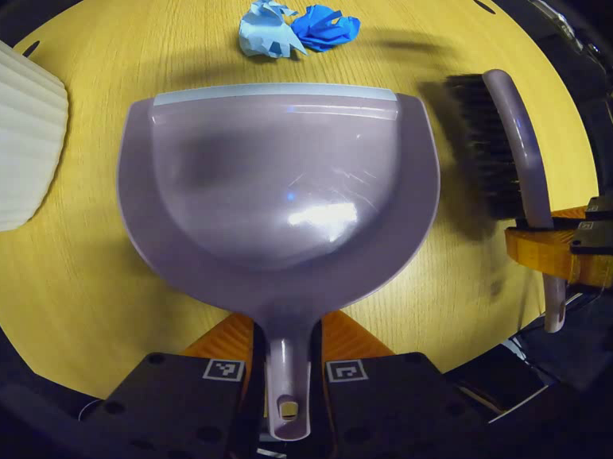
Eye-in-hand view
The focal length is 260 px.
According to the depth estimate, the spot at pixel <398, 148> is 7 in from the camera.
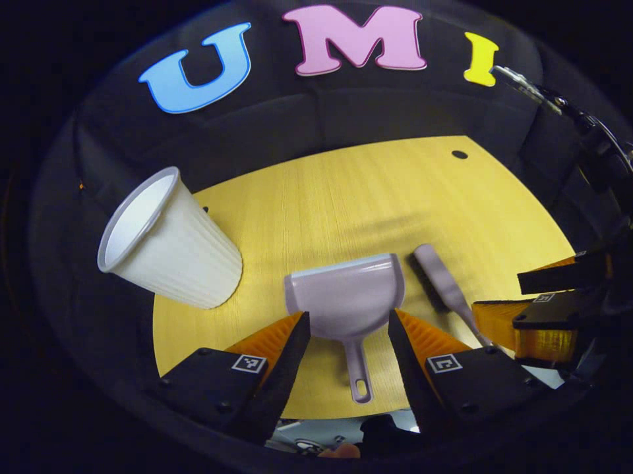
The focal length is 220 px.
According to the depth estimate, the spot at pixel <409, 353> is 3 in from the camera.
